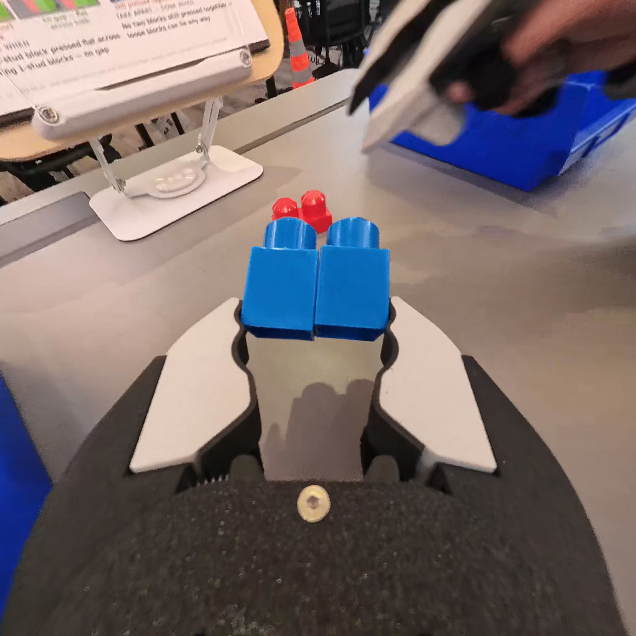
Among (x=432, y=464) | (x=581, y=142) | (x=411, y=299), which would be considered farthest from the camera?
(x=581, y=142)

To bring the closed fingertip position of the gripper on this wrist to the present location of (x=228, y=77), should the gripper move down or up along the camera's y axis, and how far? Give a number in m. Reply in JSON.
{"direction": "up", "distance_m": 0.245}

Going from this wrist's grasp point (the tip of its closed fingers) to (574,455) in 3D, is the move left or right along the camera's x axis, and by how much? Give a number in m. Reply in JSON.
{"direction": "right", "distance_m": 0.156}

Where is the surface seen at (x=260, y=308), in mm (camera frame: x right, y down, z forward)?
(-24, -4, 113)

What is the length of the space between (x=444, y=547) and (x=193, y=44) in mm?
407

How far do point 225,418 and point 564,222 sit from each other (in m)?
0.376

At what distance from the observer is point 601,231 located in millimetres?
269

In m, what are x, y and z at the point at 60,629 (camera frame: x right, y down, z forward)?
(-0.035, 0.042, 0.036)

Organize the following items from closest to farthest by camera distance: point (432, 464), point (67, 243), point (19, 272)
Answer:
1. point (432, 464)
2. point (19, 272)
3. point (67, 243)

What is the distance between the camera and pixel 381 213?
321 millimetres

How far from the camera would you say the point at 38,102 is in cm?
21.6

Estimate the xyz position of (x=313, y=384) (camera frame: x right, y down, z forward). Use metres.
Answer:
(-0.003, 0.050, 0.204)

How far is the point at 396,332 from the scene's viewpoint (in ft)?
0.327

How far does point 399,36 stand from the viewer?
0.609 feet

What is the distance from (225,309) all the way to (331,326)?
45mm

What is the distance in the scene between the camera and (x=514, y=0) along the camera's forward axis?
127 mm

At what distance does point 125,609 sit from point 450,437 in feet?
0.216

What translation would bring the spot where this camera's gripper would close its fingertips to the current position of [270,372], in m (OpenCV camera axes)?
(-0.037, 0.053, 0.070)

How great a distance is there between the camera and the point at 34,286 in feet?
0.983

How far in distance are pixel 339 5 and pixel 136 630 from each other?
3.332 metres

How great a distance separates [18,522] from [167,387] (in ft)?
0.465

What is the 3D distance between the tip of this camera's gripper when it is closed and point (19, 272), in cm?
39.6

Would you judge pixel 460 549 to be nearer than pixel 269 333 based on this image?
Yes

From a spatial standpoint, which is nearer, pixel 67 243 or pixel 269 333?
pixel 269 333

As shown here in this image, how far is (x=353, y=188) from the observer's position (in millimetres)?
359

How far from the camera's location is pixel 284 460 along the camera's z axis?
0.574 feet

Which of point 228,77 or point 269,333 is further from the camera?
point 228,77
